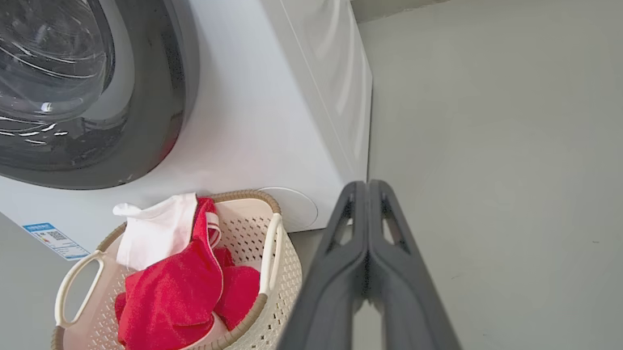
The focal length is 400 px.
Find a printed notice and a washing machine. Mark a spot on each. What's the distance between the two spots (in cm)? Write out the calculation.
Printed notice: at (50, 236), depth ≈ 70.9 cm
Washing machine: at (57, 105), depth ≈ 52.6 cm
Difference in the image plane ≈ 27.6 cm
Depth difference = 70.9 - 52.6 = 18.3 cm
Straight-line distance = sqrt(difference in the image plane^2 + depth difference^2) = sqrt(27.6^2 + 18.3^2) = 33.1 cm
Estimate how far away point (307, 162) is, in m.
0.535
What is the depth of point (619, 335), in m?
0.412
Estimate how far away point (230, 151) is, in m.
0.530
